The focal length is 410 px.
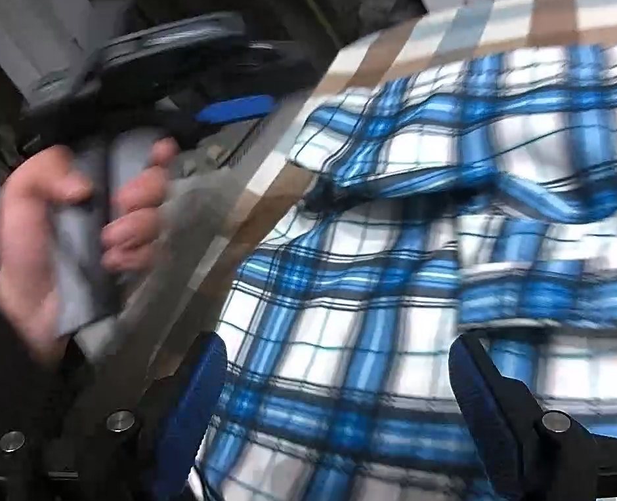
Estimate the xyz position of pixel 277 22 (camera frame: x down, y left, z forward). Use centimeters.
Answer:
(-104.0, 15.6, 165.0)

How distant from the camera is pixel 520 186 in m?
0.202

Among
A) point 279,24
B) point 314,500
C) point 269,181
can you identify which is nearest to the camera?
point 314,500

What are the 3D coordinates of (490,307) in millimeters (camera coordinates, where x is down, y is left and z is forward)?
(26, -79, 164)

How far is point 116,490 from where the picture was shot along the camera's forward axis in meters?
0.057

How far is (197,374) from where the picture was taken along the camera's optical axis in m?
0.093

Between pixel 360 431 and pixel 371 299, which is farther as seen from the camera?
pixel 371 299

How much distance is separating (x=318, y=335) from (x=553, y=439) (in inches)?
6.28

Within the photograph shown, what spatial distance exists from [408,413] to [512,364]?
1.90 inches

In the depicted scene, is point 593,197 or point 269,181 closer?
point 593,197

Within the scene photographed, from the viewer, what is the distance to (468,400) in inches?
3.59

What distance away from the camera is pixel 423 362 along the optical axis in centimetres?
17.1

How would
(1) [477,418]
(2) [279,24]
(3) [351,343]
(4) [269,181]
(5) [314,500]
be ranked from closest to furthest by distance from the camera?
(1) [477,418]
(5) [314,500]
(3) [351,343]
(4) [269,181]
(2) [279,24]

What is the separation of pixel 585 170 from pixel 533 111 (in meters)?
0.058

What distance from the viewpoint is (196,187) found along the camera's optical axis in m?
0.457

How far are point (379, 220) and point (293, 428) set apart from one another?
0.135 metres

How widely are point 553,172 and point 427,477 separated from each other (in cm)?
17.2

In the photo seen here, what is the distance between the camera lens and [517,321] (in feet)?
0.498

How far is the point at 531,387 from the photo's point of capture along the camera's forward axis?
135 millimetres

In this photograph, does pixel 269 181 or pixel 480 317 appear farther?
pixel 269 181

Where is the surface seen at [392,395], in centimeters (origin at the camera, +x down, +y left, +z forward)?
(6.4, -3.6, 16.9)

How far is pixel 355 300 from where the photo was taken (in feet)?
0.713

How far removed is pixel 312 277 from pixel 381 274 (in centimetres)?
4.7
